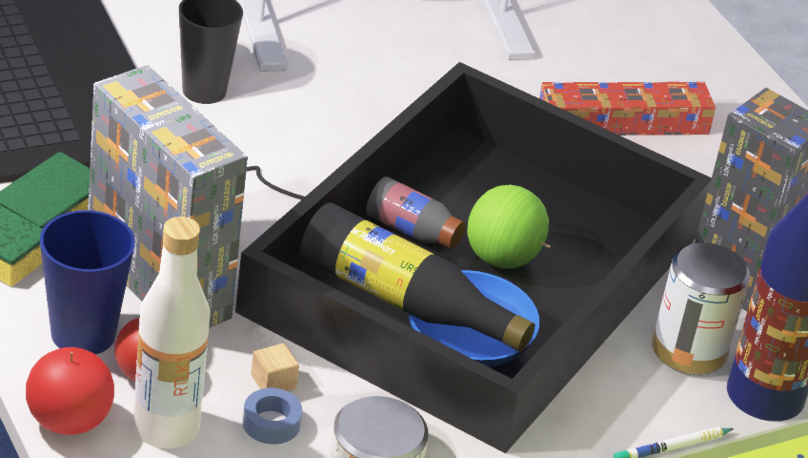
Q: I need the actual distance from the box at pixel (756, 177) to the point at (489, 99), not the on-screen one.
A: 0.34 m
Q: Compare the depth of the can at pixel (700, 308) and the point at (686, 31); which is closer to the camera?
A: The can at pixel (700, 308)
Q: which is nearer, the bottle at pixel (406, 276) or the point at (159, 3)
A: The bottle at pixel (406, 276)
Q: What's the distance to the box at pixel (756, 177) from the camera position?
A: 2.25 m
Q: How far into the scene is the point at (148, 178), counting from the camera?
A: 2.15 m
